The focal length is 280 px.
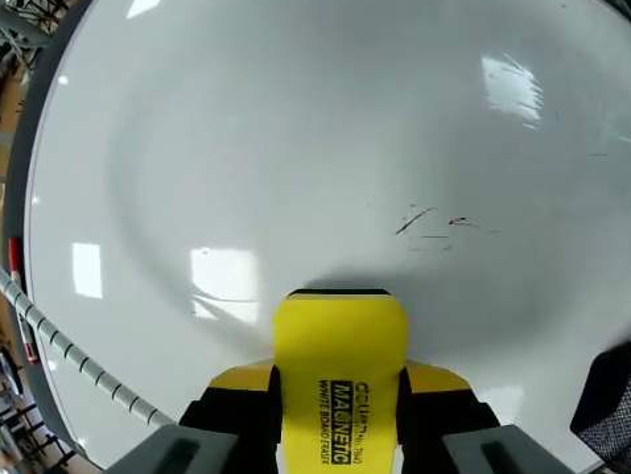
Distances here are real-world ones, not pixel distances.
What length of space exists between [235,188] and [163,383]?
132mm

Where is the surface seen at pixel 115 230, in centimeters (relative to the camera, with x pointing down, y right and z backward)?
(-0.5, -12.9, -14.5)

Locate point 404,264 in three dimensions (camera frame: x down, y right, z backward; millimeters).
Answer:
(13, 42, -126)

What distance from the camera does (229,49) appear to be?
5.40 inches

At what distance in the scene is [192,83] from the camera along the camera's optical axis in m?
0.139

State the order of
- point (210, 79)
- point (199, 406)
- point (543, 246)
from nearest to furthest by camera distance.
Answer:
point (199, 406), point (543, 246), point (210, 79)

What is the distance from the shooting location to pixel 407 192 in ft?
0.413

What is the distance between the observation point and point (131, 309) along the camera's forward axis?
14.4 centimetres

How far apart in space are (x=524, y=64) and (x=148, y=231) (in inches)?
10.10

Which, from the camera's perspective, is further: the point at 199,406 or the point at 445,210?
the point at 445,210

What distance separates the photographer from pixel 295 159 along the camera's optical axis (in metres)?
0.132

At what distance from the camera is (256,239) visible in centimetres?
13.4

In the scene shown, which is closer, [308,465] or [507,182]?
[308,465]

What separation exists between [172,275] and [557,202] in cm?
22.4

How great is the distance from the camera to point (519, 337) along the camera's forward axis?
0.118 meters

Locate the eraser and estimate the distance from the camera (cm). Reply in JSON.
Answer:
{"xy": [341, 404], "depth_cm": 8.7}

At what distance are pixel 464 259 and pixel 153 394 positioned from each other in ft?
0.682

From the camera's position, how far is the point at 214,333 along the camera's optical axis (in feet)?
0.449
